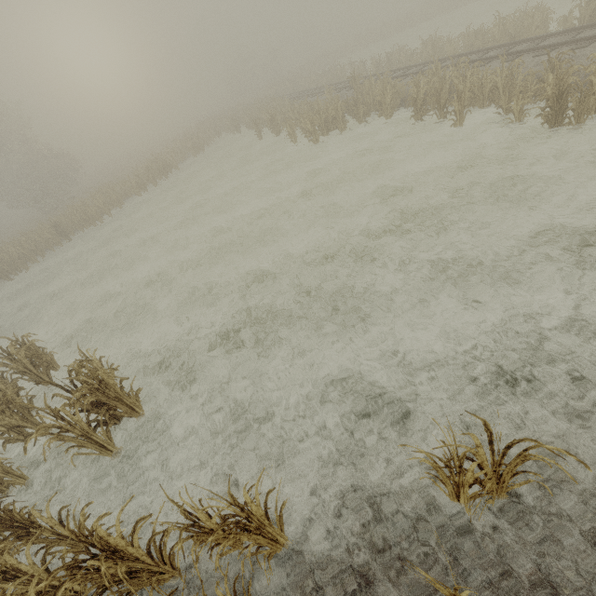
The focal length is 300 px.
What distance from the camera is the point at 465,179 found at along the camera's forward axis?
8.98 meters

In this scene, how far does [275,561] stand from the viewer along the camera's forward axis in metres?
3.78

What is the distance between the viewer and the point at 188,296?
32.4 ft

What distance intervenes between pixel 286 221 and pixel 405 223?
4708 millimetres

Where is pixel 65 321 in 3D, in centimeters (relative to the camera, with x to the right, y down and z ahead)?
(-930, 95, 1193)

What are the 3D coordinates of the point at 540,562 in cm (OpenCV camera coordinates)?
(242, 265, 298)

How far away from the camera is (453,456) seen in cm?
298

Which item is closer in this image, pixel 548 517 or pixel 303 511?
pixel 548 517

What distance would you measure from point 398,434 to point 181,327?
6599 millimetres

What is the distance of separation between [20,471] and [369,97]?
20384mm

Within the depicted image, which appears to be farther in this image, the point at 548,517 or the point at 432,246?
the point at 432,246

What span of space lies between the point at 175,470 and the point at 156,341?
4223 mm

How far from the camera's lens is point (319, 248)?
9125 mm

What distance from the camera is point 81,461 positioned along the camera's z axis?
6.25 meters

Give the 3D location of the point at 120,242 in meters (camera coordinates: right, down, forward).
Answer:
(-10.36, -3.24, 17.41)

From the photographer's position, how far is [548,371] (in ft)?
14.0

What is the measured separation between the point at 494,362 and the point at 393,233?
461cm

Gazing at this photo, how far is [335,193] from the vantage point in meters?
11.7

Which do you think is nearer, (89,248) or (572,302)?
(572,302)

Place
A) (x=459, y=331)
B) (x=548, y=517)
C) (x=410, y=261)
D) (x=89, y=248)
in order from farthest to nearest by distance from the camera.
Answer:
(x=89, y=248)
(x=410, y=261)
(x=459, y=331)
(x=548, y=517)

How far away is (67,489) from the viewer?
585 cm

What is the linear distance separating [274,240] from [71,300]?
32.9ft

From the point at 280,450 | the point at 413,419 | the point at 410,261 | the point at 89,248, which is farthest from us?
the point at 89,248
